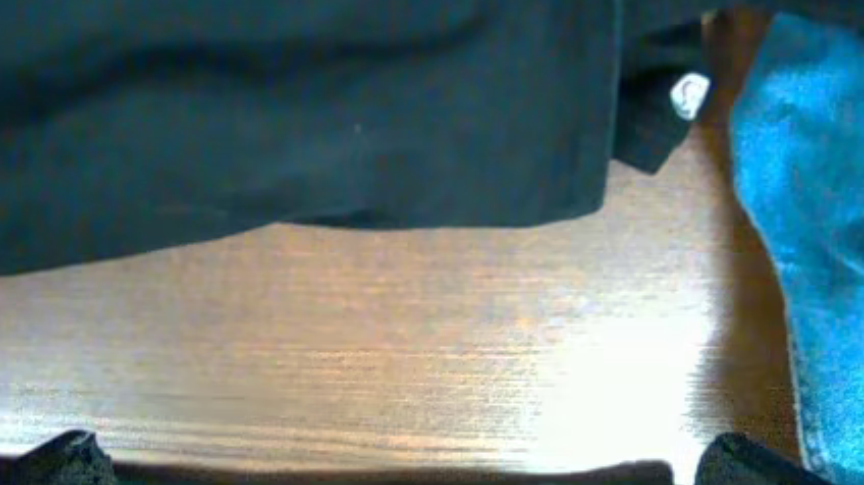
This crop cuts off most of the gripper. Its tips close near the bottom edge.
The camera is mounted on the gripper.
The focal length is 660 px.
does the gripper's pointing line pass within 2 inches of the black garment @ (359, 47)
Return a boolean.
True
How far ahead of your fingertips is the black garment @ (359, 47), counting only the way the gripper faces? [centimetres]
17.4 centimetres
